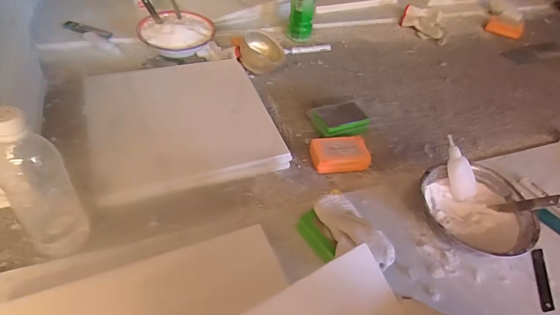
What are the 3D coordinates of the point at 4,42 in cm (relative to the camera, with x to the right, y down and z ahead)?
(-39.3, -16.5, 52.0)

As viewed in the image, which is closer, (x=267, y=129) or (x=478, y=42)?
(x=267, y=129)

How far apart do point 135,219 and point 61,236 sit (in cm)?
8.8

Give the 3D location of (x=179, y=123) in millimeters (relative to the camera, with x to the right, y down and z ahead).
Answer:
(-171, -57, 618)

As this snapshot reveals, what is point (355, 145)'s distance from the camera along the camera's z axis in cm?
61.4

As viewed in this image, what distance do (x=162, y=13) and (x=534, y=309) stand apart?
0.868 meters

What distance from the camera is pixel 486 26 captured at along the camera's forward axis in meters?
1.045

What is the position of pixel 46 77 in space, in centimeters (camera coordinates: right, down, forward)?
(-44.4, -15.3, 69.3)

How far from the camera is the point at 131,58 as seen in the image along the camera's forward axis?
2.641 feet

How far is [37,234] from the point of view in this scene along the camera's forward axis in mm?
434

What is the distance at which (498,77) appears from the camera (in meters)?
0.900

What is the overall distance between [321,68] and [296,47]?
0.082m

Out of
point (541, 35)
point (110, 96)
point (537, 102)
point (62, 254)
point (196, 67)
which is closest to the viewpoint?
point (62, 254)

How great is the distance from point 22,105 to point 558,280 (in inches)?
31.80

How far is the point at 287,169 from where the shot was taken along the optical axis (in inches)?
24.29

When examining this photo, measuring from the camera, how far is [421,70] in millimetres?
879

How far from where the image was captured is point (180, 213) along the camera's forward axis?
0.525m

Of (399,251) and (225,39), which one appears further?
(225,39)

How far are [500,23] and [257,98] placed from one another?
77.4cm

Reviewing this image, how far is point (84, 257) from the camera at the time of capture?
46.4cm

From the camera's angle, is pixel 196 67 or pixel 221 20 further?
pixel 221 20

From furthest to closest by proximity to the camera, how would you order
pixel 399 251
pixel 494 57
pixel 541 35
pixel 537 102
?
pixel 541 35
pixel 494 57
pixel 537 102
pixel 399 251

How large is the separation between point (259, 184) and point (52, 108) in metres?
0.399
